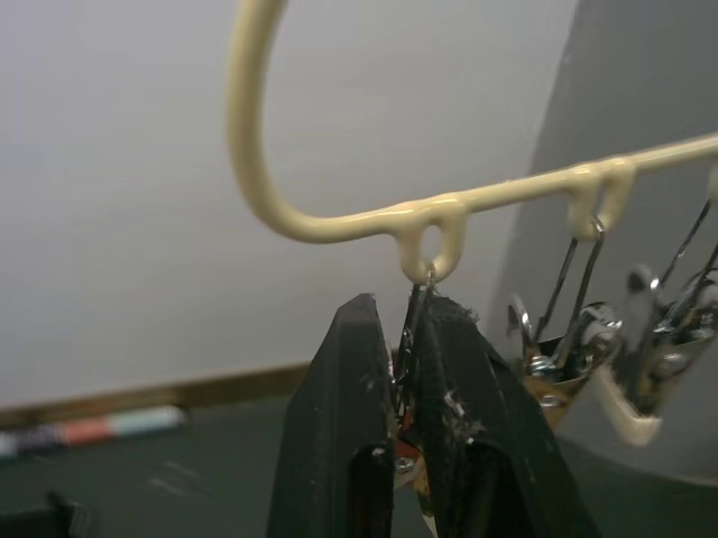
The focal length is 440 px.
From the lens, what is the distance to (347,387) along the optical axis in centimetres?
6.8

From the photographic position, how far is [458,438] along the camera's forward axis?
61mm

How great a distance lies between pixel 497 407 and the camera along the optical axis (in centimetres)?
6.4

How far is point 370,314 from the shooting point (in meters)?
0.086

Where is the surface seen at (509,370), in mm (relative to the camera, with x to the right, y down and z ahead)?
(27, 18, 77)

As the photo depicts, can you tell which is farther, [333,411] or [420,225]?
[420,225]

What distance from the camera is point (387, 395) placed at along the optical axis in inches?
2.68

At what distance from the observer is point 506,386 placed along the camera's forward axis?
72 millimetres

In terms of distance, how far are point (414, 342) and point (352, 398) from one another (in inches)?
0.96

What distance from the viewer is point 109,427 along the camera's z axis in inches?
37.40

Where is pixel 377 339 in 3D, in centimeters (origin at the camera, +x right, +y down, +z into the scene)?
(0.4, 1.3, 7.9)

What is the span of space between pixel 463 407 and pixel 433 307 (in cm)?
2.6

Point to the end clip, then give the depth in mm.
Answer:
[414, 335], 88 mm

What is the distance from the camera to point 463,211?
0.092m

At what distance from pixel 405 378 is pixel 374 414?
0.024m
